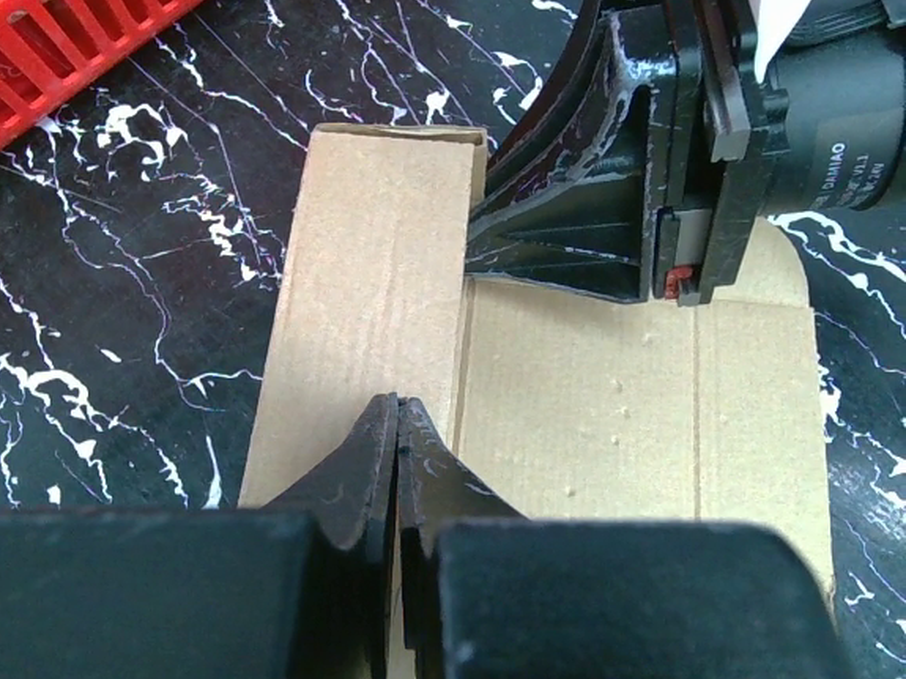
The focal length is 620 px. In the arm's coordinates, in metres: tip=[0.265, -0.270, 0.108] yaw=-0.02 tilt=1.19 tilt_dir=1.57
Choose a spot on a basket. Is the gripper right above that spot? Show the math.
Basket: at (8, 32)
Where the gripper would land: (408, 459)
Offset right in the picture ≈ -0.156 m
Offset up in the picture ≈ 0.157 m
Picture right, in the arm's axes = (cos(yaw), sin(yaw)) = (cos(-0.02), sin(-0.02)) = (1.000, -0.020)
Picture up, in the arm's axes = (-sin(yaw), cos(yaw)) = (0.020, 1.000)
Move = offset right × picture right + offset up × picture up = -0.156 × (1.000, -0.020) + 0.157 × (0.020, 1.000) = (-0.153, 0.160) m
Target = tip + move = (0.265, -0.270) + (-0.153, 0.160) = (0.112, -0.110) m
Distance to move = √((-0.153)² + 0.160²) = 0.221 m
Lined up (within 0.02 m)? 0.221 ≥ 0.02, so no
